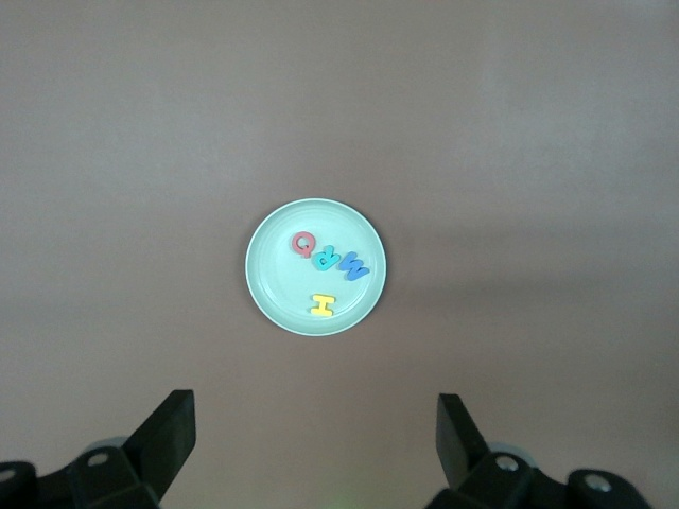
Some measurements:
which way to nudge the arm for the blue plate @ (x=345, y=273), left or right
Use a full sentence.
Answer:
To bring the tool in line with the blue plate, nudge it right.
How far away along the pointing direction is the yellow H-shaped letter from the gripper fingertips? Report lengths in millimeters. Use a full sentence.
Answer:
In the pointing direction, the distance still to close between the jaws and the yellow H-shaped letter is 444 millimeters.
230 millimeters forward along the gripper axis — would that still leave it short of the blue plate? Reply YES or NO.
Answer:
YES
Tell me if the tool tip is pointed at the yellow H-shaped letter with no more than 20 millimeters of miss. Reply YES or NO.
Answer:
NO
